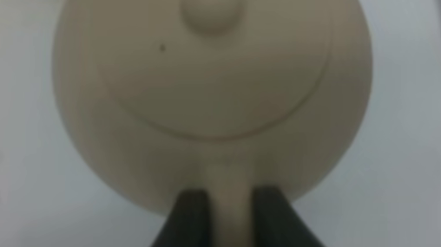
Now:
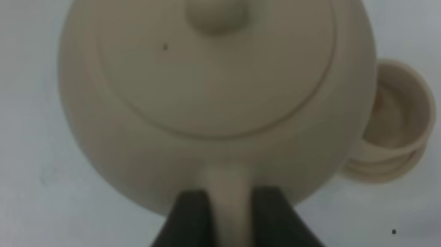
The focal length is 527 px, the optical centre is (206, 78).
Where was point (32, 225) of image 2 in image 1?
out of view
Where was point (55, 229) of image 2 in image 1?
out of view
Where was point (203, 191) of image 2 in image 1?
on the gripper
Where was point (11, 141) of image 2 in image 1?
out of view
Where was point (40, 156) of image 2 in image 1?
out of view
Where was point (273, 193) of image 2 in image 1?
on the gripper
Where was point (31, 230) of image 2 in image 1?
out of view
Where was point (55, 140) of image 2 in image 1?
out of view
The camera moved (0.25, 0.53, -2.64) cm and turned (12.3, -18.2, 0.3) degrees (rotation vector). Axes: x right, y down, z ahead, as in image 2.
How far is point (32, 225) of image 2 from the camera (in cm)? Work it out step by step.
In image 1: out of view, so can't triangulate
Estimated depth ≈ 31.1 cm
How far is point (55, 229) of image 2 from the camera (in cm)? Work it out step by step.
In image 1: out of view, so can't triangulate
Estimated depth ≈ 31.1 cm
